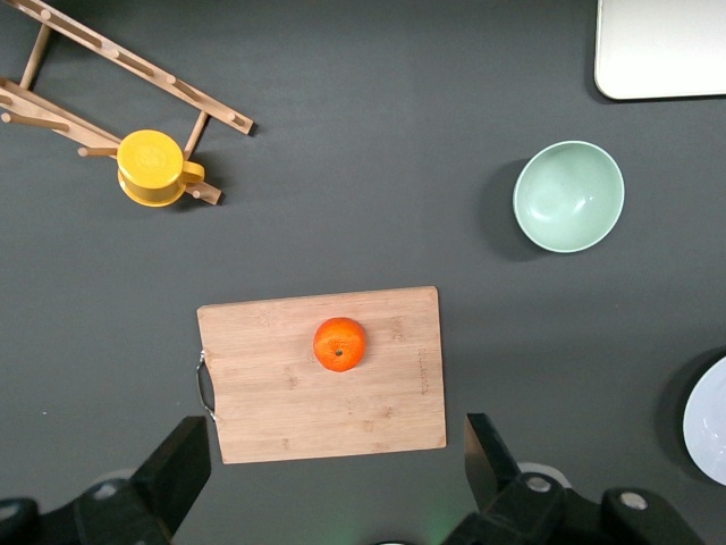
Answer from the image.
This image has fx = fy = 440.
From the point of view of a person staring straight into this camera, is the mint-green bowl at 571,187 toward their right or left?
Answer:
left
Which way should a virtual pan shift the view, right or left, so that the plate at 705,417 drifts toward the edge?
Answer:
left
